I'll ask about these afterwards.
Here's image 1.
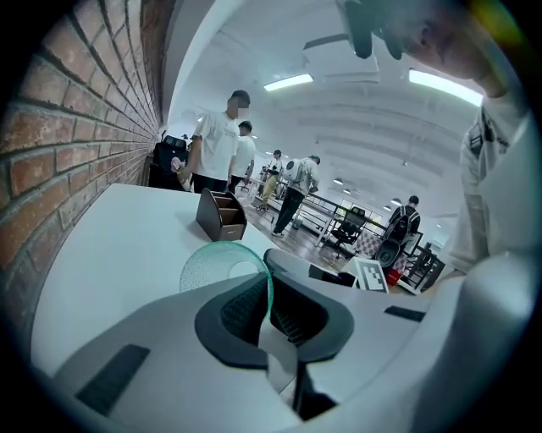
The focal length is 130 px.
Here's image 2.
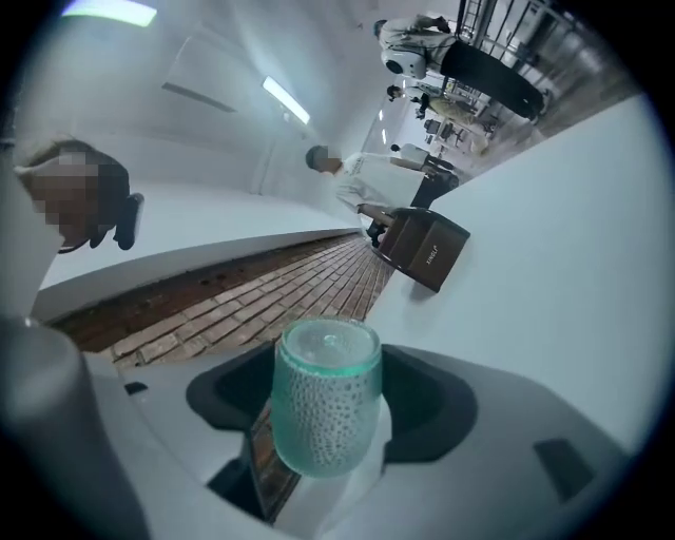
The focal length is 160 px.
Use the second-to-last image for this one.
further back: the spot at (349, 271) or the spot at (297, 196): the spot at (297, 196)
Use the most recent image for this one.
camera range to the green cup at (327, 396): 0.06 m
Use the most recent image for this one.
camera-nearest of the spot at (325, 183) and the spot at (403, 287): the spot at (403, 287)
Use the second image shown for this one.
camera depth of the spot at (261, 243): 0.83 m
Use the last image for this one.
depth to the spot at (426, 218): 0.21 m
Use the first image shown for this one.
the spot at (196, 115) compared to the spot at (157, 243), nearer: the spot at (157, 243)
